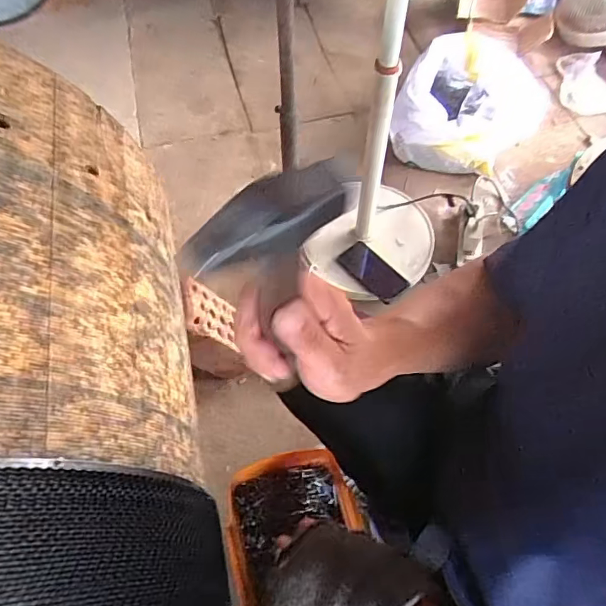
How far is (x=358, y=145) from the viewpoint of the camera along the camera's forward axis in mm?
1375

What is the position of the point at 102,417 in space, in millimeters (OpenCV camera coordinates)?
(-154, 88, 375)

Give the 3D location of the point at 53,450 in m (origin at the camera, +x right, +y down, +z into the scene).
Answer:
(-0.169, 0.100, 0.330)

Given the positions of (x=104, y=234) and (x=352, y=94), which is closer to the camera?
(x=104, y=234)

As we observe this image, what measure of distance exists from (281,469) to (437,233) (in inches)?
33.36

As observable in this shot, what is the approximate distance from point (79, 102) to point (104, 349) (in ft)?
1.006

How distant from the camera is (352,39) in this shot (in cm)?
145.6

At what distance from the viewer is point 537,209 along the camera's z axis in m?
1.159

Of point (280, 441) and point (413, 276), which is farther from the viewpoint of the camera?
point (413, 276)

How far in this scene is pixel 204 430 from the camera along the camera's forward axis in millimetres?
901

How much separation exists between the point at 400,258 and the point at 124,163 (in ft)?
2.201

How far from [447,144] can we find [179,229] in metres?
0.695

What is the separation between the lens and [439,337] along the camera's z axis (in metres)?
0.414

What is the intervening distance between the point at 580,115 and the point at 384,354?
4.297 ft

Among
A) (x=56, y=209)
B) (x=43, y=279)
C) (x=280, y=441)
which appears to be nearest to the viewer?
(x=43, y=279)

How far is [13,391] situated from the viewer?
0.330 m

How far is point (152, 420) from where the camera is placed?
0.428 metres

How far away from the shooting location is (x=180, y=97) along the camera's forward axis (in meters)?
1.397

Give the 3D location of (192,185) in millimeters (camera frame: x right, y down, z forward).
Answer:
(-283, -301, 1244)

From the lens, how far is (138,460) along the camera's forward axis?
389mm

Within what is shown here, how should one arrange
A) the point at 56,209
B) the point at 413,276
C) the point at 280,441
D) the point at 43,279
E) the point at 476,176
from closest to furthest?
1. the point at 43,279
2. the point at 56,209
3. the point at 280,441
4. the point at 413,276
5. the point at 476,176

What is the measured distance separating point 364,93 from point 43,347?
1.259 meters

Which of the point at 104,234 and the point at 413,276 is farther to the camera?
the point at 413,276
